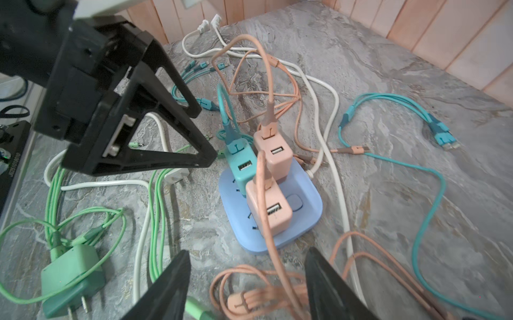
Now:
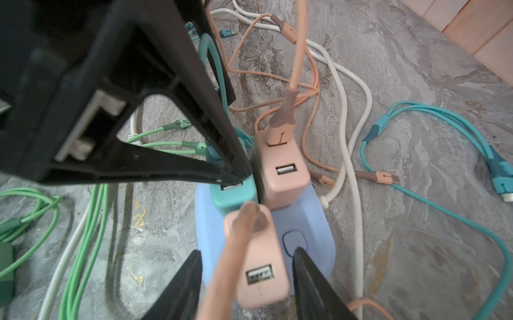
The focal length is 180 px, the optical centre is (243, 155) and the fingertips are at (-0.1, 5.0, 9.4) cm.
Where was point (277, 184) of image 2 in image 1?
[273, 160]
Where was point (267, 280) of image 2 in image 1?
[278, 210]
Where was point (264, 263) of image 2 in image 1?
[274, 202]
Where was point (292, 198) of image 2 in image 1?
[286, 170]
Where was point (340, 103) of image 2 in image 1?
[314, 103]
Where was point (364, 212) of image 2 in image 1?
[348, 176]
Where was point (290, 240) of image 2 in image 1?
[291, 200]
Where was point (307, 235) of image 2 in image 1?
[302, 196]
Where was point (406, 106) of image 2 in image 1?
[366, 97]
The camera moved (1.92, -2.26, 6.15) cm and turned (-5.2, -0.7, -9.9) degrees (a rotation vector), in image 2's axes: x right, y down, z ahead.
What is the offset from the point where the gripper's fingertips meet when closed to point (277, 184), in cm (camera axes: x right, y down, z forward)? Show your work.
Match in image 1: (273, 160)
Lens distortion: small
With the camera's turn undone = (273, 160) rotated by (5.2, 0.7, 9.9) degrees = (275, 149)
Shift in y = 149 - 184 = -35 px
Pixels from centre = 149 - 155 = -6 px
Depth = (focal length * move down - pixels from centre * move ahead) / shift = (180 * (-2.26) - (-6) * 6.15) / (-35) = (-406.8 - (-36.9)) / (-35) = -369.9 / (-35) = 10.6 cm
Right of the camera = (x - centre x) * depth / focal length = (277 - 243) * 10.6 / 180 = 2.0 cm
Down from the camera = (y - centre y) * depth / focal length = (184 - 155) * 10.6 / 180 = 1.7 cm
Offset = (right, down, depth) - fingertips = (2.0, 1.7, 10.6) - (-0.1, 5.0, 9.4) = (2.1, -3.3, 1.2) cm
Would the fingertips close on that exact spot? no
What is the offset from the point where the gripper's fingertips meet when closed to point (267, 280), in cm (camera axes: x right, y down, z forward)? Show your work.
Match in image 1: (278, 210)
Lens distortion: small
With the camera's turn undone = (278, 210) rotated by (5.2, 0.7, 9.9) degrees = (271, 198)
Shift in y = 198 - 280 = -82 px
Pixels from centre = 198 - 155 = 43 px
Depth = (focal length * move down - pixels from centre * move ahead) / shift = (180 * (-2.26) - 43 * 6.15) / (-82) = (-406.8 - 264.45) / (-82) = -671.25 / (-82) = 8.2 cm
Right of the camera ~ 1.1 cm
Down from the camera ~ 5.3 cm
Offset = (right, down, depth) - fingertips = (1.1, 5.3, 8.2) - (-0.1, 5.0, 9.4) = (1.2, 0.3, -1.2) cm
Would the fingertips close on that exact spot? yes
